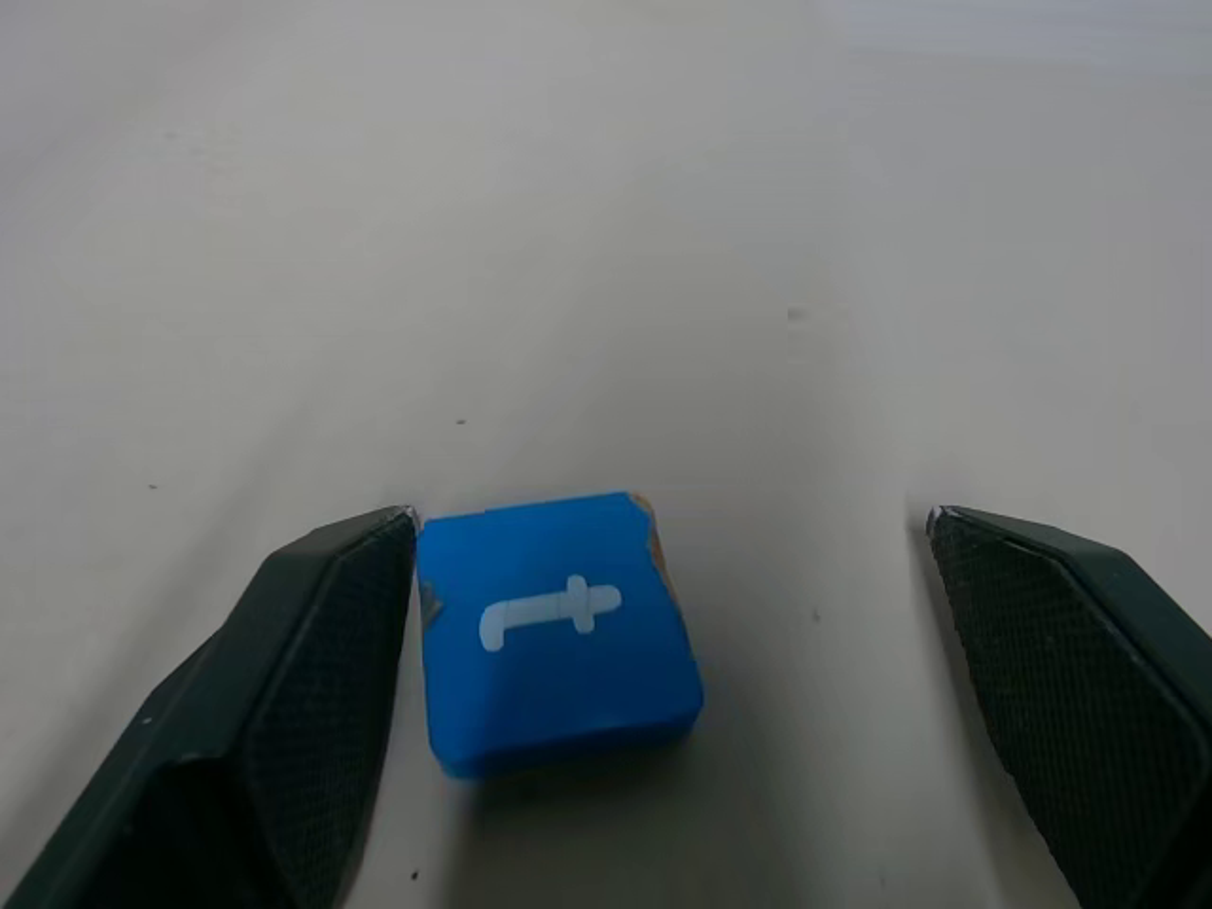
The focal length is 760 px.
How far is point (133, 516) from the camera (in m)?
0.107
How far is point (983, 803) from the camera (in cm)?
8.4
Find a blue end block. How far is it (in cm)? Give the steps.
Location: (557, 644)
Opposite edges: (425, 654), (678, 611)
Apparent size = sqrt((678 - 425)^2 + (654 - 611)^2) = 257 px
True size ≈ 2.9 cm
Distance from the camera = focal length * true size / apparent size = 760 * 2.9 / 257 = 8.6 cm
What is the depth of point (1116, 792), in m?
0.064
